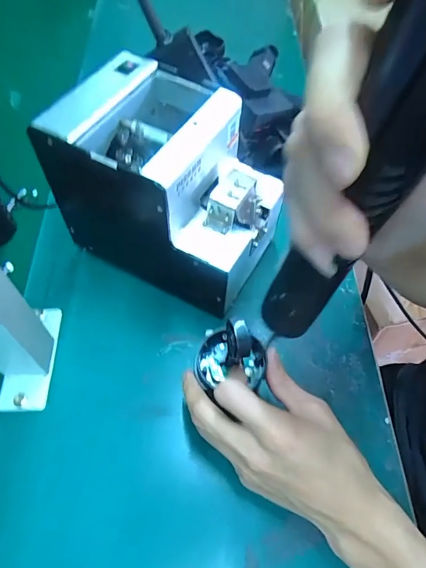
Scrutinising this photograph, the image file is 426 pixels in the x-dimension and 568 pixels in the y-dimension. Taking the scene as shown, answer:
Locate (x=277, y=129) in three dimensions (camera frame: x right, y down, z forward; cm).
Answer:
(7.9, -18.4, 49.1)

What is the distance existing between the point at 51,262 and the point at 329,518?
1.165 feet

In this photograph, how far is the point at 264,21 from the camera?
0.997m

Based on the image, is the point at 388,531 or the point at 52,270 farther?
the point at 52,270

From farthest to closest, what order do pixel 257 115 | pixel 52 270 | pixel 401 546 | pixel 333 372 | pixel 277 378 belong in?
pixel 257 115 → pixel 52 270 → pixel 333 372 → pixel 277 378 → pixel 401 546

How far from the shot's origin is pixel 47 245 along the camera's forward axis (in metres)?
0.430

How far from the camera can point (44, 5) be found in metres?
1.129

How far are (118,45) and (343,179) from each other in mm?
680

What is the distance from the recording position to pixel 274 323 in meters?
0.242

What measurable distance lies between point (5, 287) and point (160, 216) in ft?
0.411

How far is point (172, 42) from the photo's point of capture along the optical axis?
1.221 ft

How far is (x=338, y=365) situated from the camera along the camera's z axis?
14.40 inches

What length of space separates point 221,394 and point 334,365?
15.9 cm

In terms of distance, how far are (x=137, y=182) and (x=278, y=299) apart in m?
0.141

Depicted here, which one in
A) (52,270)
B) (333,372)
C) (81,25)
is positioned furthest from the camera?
(81,25)

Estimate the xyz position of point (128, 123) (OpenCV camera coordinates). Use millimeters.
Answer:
(-70, -133, 348)

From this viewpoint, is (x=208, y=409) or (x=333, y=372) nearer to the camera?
(x=208, y=409)

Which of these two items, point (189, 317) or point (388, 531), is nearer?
point (388, 531)

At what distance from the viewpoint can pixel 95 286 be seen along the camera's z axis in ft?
1.348

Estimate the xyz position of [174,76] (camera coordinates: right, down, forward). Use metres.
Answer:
(-0.033, -0.179, 0.363)

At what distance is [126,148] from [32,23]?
1.114 metres

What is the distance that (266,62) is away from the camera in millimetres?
567

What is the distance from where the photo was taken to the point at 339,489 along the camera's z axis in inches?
9.15
